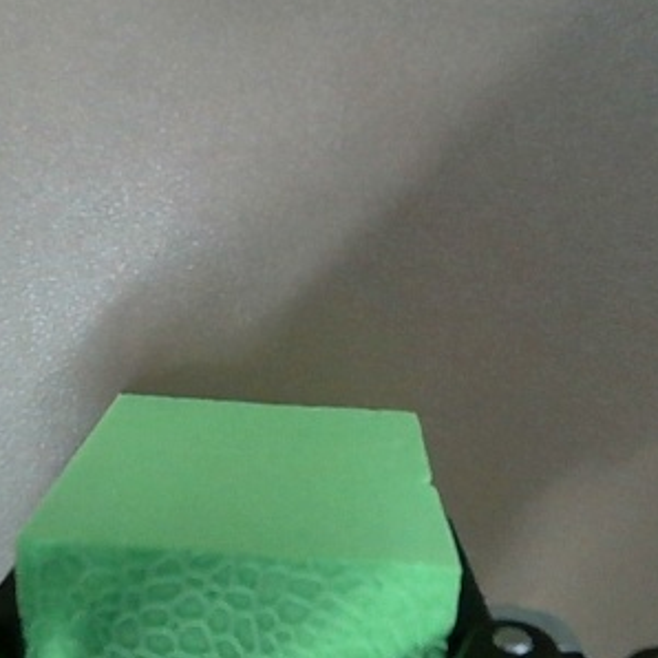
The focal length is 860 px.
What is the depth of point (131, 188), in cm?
16.7
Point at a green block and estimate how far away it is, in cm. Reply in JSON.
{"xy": [241, 568], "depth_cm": 11.1}
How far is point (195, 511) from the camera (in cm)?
12.1
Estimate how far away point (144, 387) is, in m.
0.17
